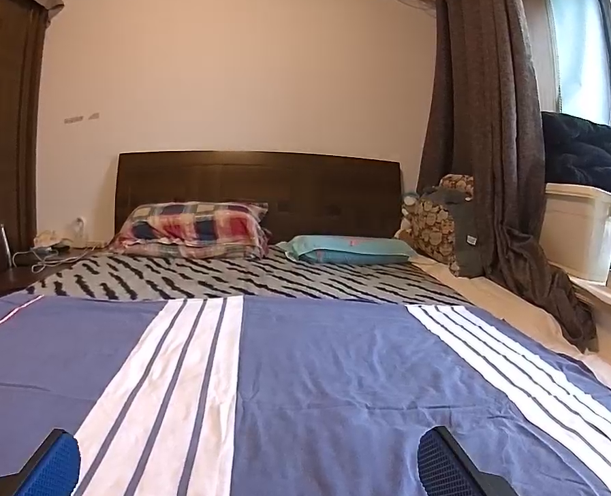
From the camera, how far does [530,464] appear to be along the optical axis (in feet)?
1.360

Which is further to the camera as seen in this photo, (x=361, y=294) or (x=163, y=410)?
(x=361, y=294)

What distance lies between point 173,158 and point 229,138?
12.19 inches

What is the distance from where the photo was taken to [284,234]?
6.885 feet

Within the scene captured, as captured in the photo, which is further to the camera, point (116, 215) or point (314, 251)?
point (116, 215)

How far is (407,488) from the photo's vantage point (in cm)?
36.8

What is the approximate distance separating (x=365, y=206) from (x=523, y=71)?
1.068m

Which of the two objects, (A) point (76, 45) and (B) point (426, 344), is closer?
(B) point (426, 344)

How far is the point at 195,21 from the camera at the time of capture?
203.7cm

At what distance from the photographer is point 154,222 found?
172.8 cm

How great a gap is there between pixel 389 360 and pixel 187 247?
3.854 ft

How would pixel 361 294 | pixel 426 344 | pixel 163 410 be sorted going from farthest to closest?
pixel 361 294 → pixel 426 344 → pixel 163 410

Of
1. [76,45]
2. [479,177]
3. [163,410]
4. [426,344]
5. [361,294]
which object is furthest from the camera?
[76,45]

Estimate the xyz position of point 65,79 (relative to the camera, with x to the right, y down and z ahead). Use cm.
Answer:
(-130.7, -103.0, 199.1)

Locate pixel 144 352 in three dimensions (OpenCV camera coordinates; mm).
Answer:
(-288, 184, 695)

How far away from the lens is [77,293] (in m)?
1.085

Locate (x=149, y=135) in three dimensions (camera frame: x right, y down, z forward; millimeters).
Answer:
(-802, -626, 2075)

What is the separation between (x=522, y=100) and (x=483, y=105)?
0.217 meters

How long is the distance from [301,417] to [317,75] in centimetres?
199.3

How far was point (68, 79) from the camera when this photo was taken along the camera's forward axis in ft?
6.538

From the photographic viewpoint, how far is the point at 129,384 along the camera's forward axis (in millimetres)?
570

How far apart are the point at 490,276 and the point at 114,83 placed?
2.085 m

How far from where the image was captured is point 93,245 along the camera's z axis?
2.058 meters
